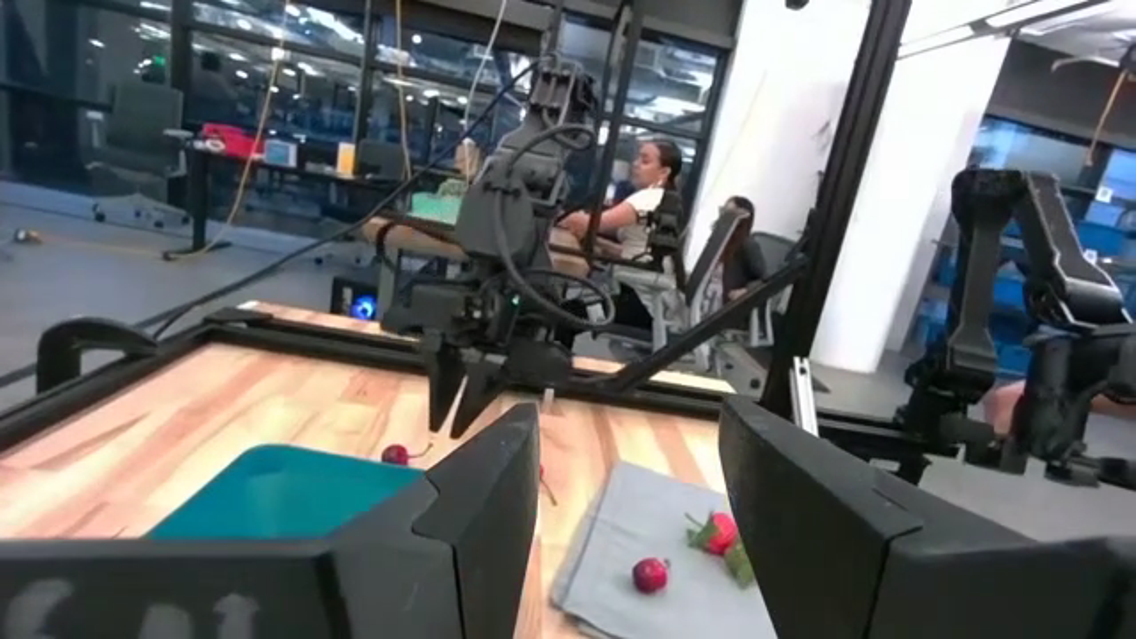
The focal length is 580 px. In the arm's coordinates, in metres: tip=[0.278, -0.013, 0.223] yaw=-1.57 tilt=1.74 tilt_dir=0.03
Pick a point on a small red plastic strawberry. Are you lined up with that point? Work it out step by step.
Small red plastic strawberry: pixel (712, 538)
Spot straight below the gripper: below the image
Offset right in the image: about 0.144 m
Offset up in the image: about 0.331 m
Image right, in the arm's axes = (cos(yaw), sin(yaw)) = (cos(-1.57), sin(-1.57)) = (0.001, -1.000)
Image up, in the arm's axes = (-sin(yaw), cos(yaw)) = (1.000, 0.001)
Move = offset right * image right + offset up * image up = 0.144 * (0.001, -1.000) + 0.331 * (1.000, 0.001) = (0.331, -0.144) m
Target = tip + move = (0.278, -0.013) + (0.331, -0.144) = (0.609, -0.157) m
Length of the move = sqrt(0.331^2 + (-0.144)^2) = 0.361 m
Lined up (within 0.02 m)? 0.361 >= 0.02, so no
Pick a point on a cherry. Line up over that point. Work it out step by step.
Cherry: pixel (648, 574)
Spot straight below the gripper: below the image
Offset right in the image: about 0.082 m
Offset up in the image: about 0.266 m
Image right, in the arm's axes = (cos(yaw), sin(yaw)) = (cos(-1.57), sin(-1.57)) = (0.001, -1.000)
Image up, in the arm's axes = (-sin(yaw), cos(yaw)) = (1.000, 0.001)
Move = offset right * image right + offset up * image up = 0.082 * (0.001, -1.000) + 0.266 * (1.000, 0.001) = (0.266, -0.082) m
Target = tip + move = (0.278, -0.013) + (0.266, -0.082) = (0.544, -0.095) m
Length of the move = sqrt(0.266^2 + (-0.082)^2) = 0.278 m
Already lined up (within 0.02 m)? 0.278 >= 0.02, so no
